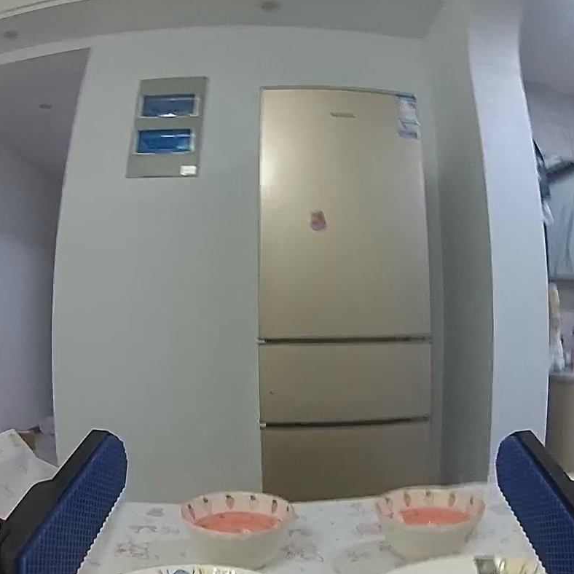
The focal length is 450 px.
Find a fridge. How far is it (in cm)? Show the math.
Location: (342, 188)
Opposite edges: (258, 295), (429, 289)
Span in the image = sqrt((429 - 258)^2 + (295 - 289)^2) = 171 px
Actual span: about 51.6 cm
Distance from the camera = focal length * actual span / span in the image = 450 * 51.6 / 171 = 135.8 cm
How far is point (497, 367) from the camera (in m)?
1.421
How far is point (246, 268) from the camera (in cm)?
181.1
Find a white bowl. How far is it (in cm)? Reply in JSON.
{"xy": [245, 550], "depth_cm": 38.6}
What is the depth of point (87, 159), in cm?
177.2
